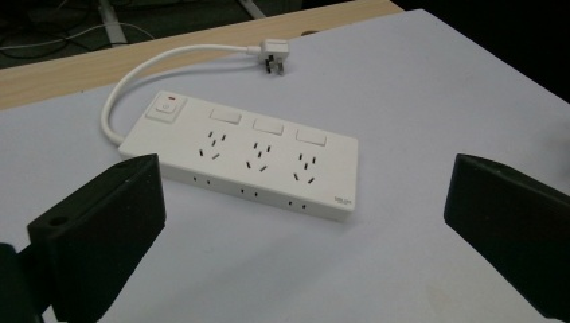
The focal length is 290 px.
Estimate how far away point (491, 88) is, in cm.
43.8
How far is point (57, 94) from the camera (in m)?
0.339
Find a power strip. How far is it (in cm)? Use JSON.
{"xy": [252, 156], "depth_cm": 26.7}
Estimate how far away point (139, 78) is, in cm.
34.2
